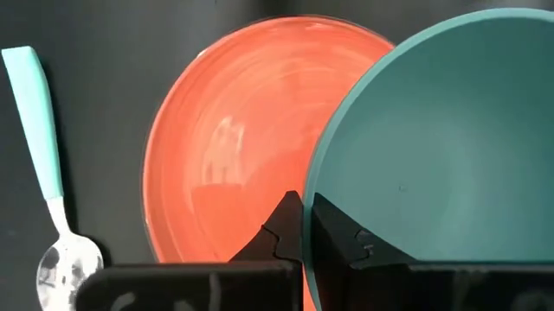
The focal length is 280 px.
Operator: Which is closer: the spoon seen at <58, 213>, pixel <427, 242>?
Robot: pixel <427, 242>
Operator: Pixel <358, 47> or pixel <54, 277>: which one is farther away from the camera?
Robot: pixel <358, 47>
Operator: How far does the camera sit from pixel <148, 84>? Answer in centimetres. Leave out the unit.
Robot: 21.0
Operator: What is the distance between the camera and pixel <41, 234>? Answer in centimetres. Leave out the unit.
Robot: 18.4
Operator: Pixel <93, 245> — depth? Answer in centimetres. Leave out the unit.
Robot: 18.5
